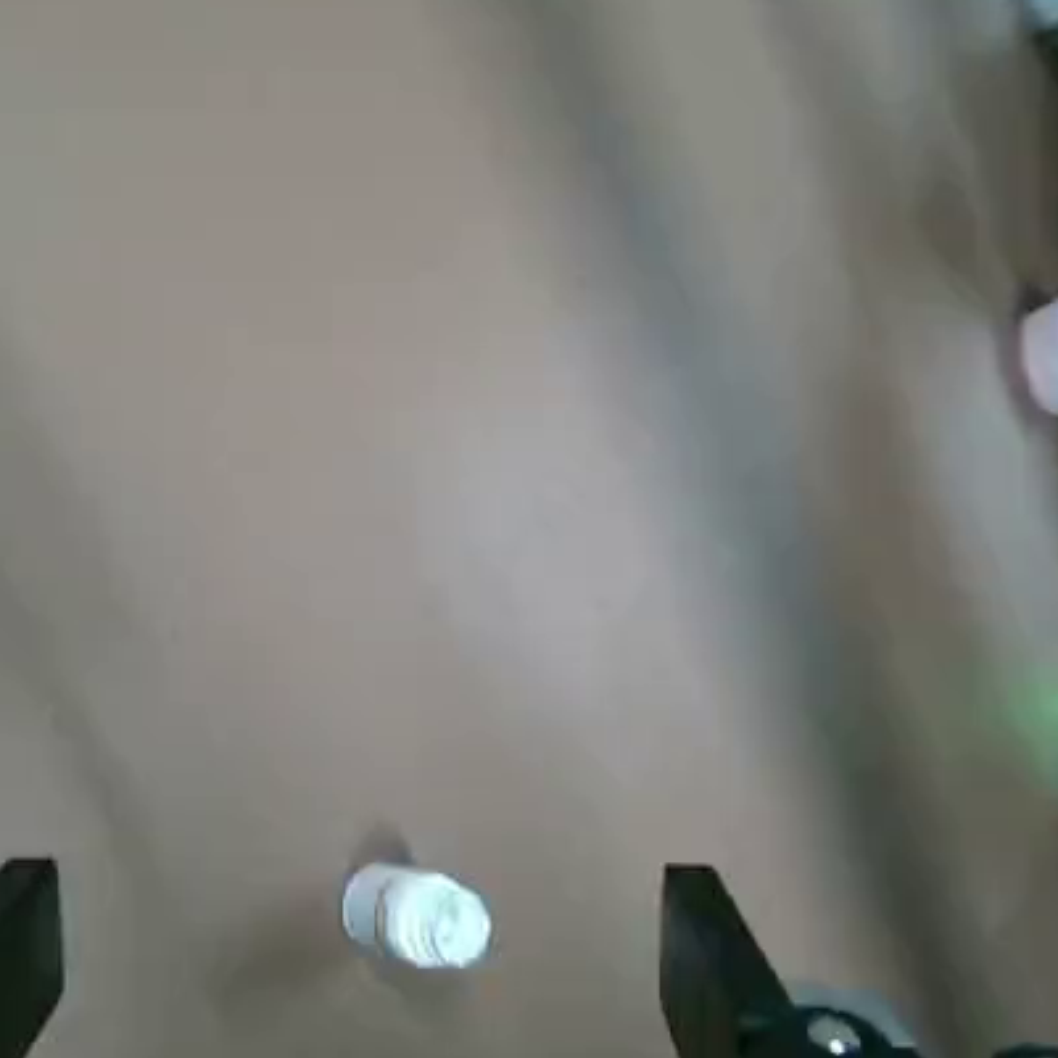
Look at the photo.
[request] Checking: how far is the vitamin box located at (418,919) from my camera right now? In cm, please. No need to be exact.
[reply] 37
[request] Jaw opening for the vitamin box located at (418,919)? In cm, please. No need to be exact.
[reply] 3
